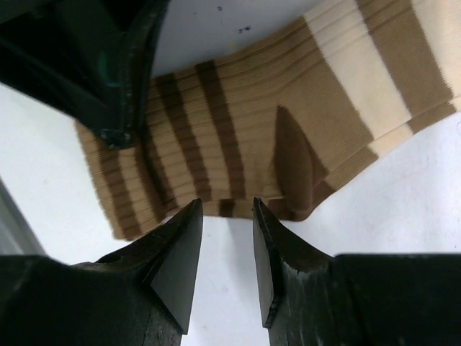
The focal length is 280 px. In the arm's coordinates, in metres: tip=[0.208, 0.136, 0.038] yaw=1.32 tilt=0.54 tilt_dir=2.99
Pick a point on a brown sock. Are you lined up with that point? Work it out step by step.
Brown sock: pixel (281, 119)
Where the gripper would land: (229, 192)
Gap right in the image ≈ 0.028 m
Gap up in the image ≈ 0.043 m
Image right, in the arm's axes = (cos(yaw), sin(yaw)) = (cos(1.32), sin(1.32)) = (0.248, 0.969)
Image up, in the arm's axes = (-sin(yaw), cos(yaw)) = (-0.969, 0.248)
Move = gap right * image right + gap up * image up = 0.028 * (0.248, 0.969) + 0.043 * (-0.969, 0.248) = (-0.035, 0.038) m
New position = tip + move = (0.208, 0.136) + (-0.035, 0.038) = (0.173, 0.174) m
Length of the move = sqrt((-0.035)^2 + 0.038^2) = 0.052 m
Lined up (within 0.02 m)? 0.052 >= 0.02, so no
